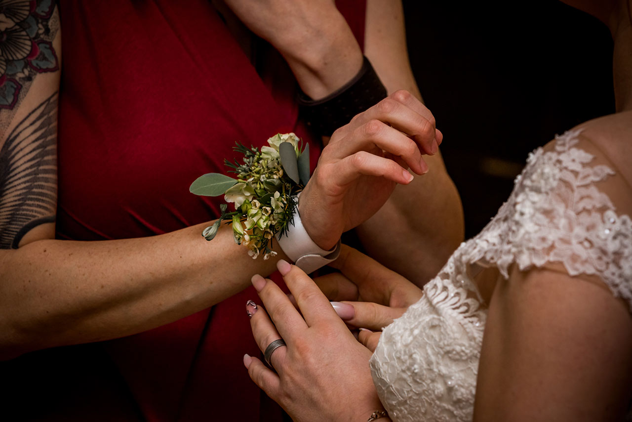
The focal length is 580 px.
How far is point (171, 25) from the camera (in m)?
0.516
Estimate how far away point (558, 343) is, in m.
0.276
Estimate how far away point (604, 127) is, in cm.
28.8
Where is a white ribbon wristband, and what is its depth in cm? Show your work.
Position in the image: (305, 247)
Edges: (286, 232), (326, 264)
Apparent span = √((326 − 286)² + (264 − 232)²) = 51 px
True span ≈ 4.0 cm
Depth = focal length × true span ÷ apparent span = 580 × 4.0 ÷ 51 = 45.5 cm
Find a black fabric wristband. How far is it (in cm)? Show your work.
Position in the image: (342, 102)
Edges: (306, 123), (379, 80)
Apparent span = √((379 − 306)² + (123 − 80)²) = 85 px
True span ≈ 7.8 cm
Depth = focal length × true span ÷ apparent span = 580 × 7.8 ÷ 85 = 53.2 cm
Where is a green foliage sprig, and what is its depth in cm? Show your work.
Position in the image: (259, 192)
Edges: (212, 239), (296, 137)
Apparent span = √((296 − 212)² + (239 − 137)²) = 132 px
True span ≈ 10.0 cm
Depth = focal length × true span ÷ apparent span = 580 × 10.0 ÷ 132 = 43.9 cm
